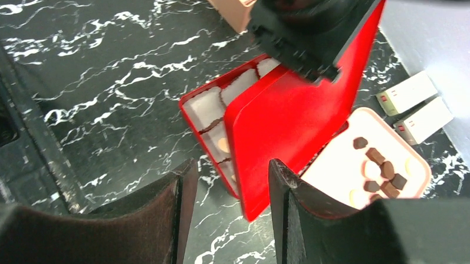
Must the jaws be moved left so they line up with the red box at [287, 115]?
no
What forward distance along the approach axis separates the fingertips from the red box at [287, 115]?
9.1 centimeters
